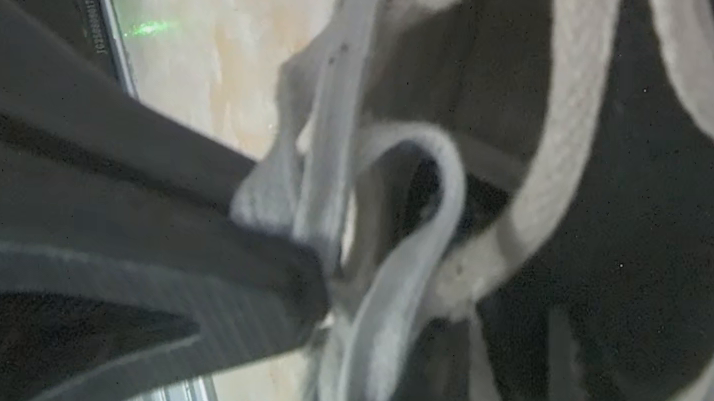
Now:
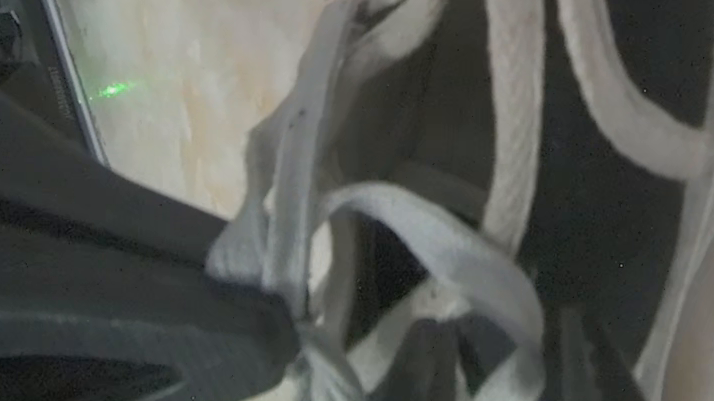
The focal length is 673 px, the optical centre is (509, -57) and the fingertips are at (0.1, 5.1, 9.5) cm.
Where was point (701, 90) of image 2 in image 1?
out of view
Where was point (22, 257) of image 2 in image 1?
[30, 185]
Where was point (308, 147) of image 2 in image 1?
[350, 86]
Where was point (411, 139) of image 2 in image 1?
[451, 99]
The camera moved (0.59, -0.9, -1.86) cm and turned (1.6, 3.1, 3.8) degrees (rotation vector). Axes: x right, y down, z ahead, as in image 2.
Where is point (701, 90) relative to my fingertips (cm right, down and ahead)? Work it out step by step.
In image 1: out of view, so can't triangulate
Depth ≈ 10.5 cm
Right of the camera ≈ 3.0 cm
Down from the camera ≈ 2.1 cm
From the fingertips = (right, down, depth) - fingertips = (3.0, 2.1, 10.5) - (0.1, 5.1, 9.5) = (2.9, -3.0, 1.0) cm
Would the fingertips close on that exact spot? no
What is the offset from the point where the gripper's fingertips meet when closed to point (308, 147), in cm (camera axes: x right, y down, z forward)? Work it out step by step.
In image 1: (350, 86)
Lens distortion: small, but non-square pixels can throw off triangulation
Depth ≈ 10.5 cm
Right of the camera ≈ -3.1 cm
Down from the camera ≈ 3.0 cm
From the fingertips = (right, down, depth) - fingertips = (-3.1, 3.0, 10.5) - (0.1, 5.1, 9.5) = (-3.2, -2.1, 1.0) cm
Would the fingertips close on that exact spot? no
